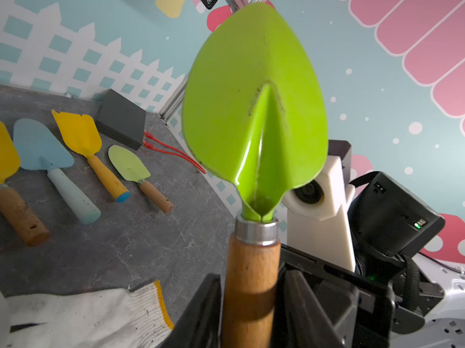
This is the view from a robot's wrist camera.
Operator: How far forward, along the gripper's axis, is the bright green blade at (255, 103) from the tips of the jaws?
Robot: 1.5 centimeters
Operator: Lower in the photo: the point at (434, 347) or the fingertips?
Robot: the point at (434, 347)
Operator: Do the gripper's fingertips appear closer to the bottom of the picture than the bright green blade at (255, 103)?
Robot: yes
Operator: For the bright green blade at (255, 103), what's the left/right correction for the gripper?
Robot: 0.2 centimeters right
